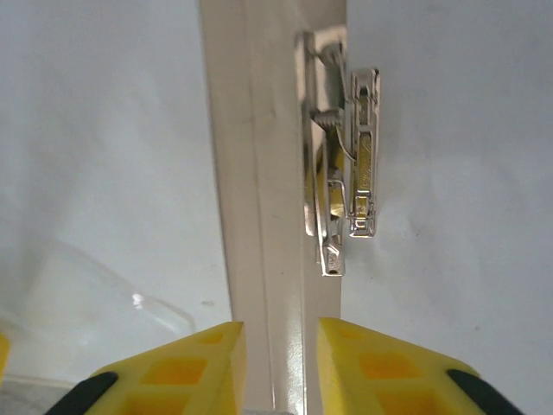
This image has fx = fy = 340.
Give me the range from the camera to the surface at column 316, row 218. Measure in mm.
159 mm
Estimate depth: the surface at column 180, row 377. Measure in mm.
71 mm
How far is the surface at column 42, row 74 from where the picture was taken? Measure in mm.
154 mm
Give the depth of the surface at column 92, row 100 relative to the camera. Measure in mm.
155 mm
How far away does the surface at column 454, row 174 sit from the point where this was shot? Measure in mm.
142 mm
